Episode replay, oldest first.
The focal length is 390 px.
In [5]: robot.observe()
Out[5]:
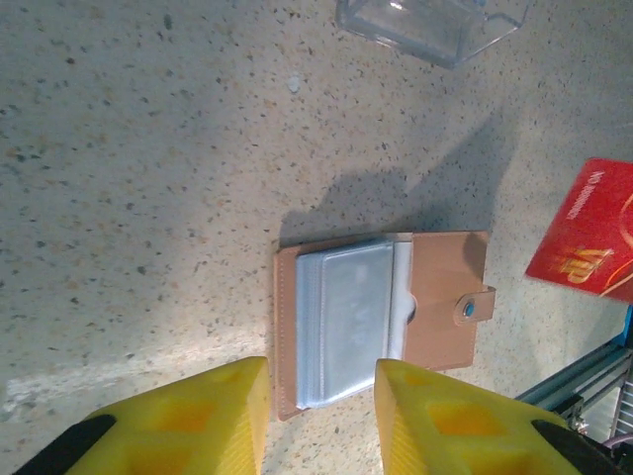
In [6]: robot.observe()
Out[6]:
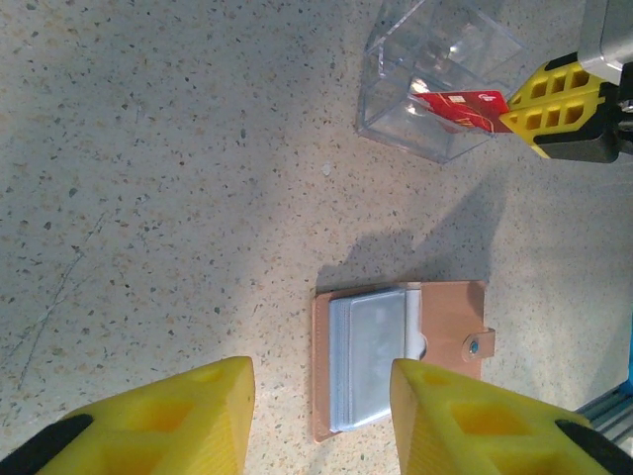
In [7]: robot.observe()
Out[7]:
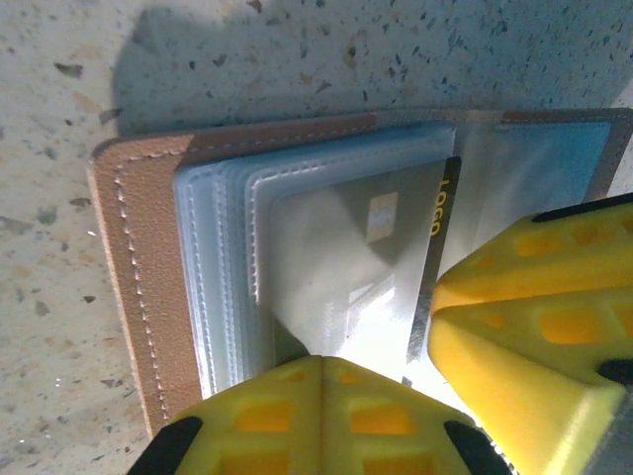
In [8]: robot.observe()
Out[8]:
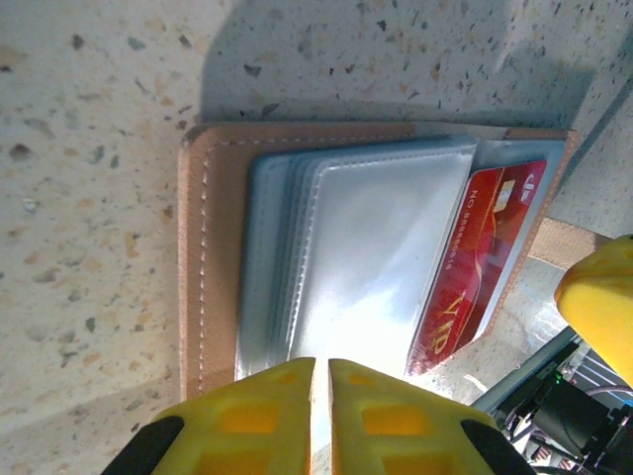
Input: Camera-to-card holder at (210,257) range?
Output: 7.1 cm
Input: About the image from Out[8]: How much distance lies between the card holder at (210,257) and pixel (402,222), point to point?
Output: 4.6 cm
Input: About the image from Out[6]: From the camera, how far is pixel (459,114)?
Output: 26.9 cm
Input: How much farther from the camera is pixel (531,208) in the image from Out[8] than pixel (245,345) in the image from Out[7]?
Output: 7.3 cm
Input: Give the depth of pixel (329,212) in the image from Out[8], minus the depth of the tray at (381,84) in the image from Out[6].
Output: -21.3 cm
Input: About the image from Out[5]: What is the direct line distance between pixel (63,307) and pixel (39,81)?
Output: 8.6 cm
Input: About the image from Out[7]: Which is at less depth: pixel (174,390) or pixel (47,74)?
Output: Pixel (47,74)
